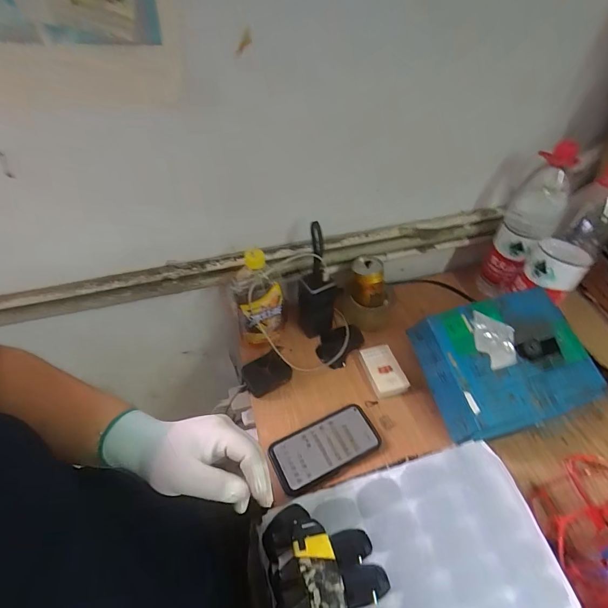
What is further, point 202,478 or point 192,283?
point 192,283

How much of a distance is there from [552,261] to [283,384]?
20.11 inches

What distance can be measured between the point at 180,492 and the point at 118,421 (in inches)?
3.69

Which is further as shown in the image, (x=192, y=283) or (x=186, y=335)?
(x=186, y=335)

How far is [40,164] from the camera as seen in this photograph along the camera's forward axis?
0.452 meters

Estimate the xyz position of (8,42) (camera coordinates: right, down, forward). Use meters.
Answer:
(-0.293, -0.260, 0.363)

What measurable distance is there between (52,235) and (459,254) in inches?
30.50

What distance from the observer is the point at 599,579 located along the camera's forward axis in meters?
0.433

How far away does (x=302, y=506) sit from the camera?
1.385ft

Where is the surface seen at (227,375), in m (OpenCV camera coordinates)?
(-0.185, 0.171, 0.878)

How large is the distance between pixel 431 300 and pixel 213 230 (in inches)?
18.93

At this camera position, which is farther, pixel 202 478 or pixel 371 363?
pixel 371 363

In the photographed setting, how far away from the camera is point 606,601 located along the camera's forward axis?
414 millimetres

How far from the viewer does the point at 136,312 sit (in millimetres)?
693

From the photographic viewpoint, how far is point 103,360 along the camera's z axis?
74.0 centimetres

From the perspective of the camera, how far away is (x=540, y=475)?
1.790ft

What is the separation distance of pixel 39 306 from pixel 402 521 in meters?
0.612

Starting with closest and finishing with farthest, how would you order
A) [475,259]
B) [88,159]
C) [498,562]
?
[498,562] → [88,159] → [475,259]

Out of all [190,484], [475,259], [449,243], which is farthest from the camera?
[475,259]

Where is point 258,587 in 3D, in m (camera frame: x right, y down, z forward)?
(-0.055, 0.344, 0.443)

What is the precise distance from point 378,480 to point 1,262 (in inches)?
24.51

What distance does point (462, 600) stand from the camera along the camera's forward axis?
1.211ft

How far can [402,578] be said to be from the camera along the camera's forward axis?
38.0 centimetres
